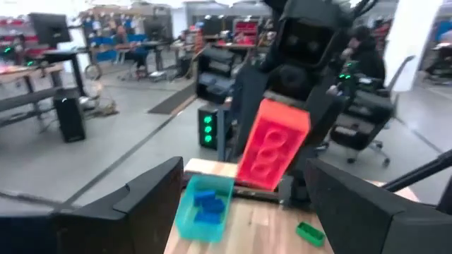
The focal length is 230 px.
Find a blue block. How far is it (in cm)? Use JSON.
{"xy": [212, 205], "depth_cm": 61.6}
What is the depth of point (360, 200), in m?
0.07
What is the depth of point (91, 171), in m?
2.31
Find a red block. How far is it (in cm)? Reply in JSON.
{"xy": [281, 126], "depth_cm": 13.7}
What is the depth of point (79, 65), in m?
3.91
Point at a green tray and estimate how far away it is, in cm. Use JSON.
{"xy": [308, 232], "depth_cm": 54.8}
